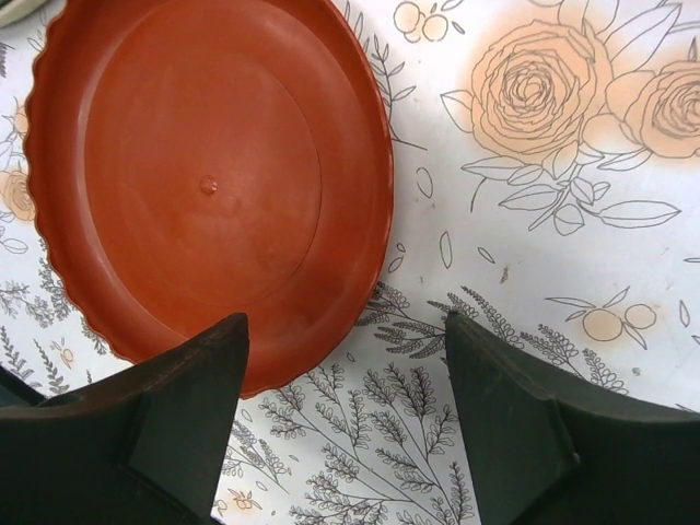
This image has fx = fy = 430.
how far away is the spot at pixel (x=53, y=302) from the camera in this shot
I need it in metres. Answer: 0.236 m.
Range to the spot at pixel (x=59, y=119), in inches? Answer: 7.5 in.
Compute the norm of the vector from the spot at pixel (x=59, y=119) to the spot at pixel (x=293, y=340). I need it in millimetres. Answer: 145 mm.
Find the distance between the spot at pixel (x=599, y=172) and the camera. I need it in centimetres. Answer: 13.0 cm.
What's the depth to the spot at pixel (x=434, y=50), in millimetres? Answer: 140 mm.
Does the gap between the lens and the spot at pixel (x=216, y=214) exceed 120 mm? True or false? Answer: True.
